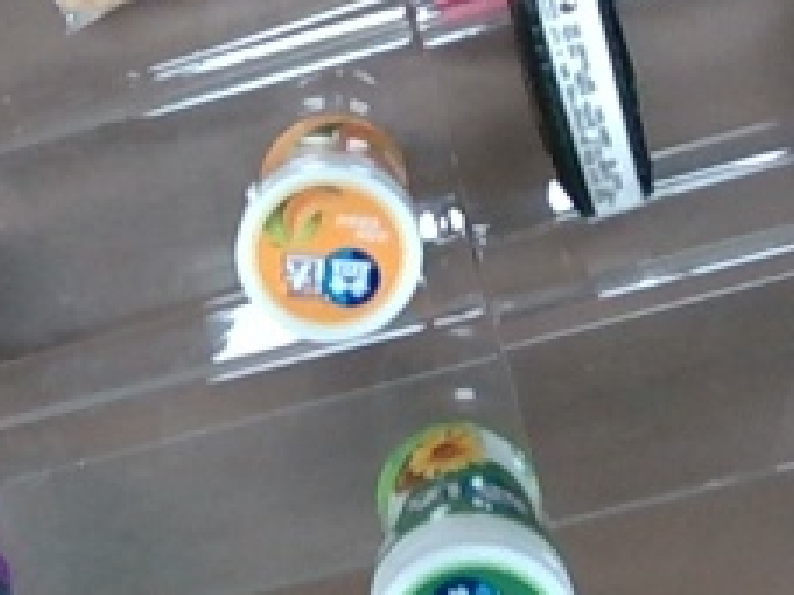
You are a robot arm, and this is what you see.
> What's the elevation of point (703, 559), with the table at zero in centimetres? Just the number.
0.0
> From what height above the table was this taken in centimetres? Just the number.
55.1
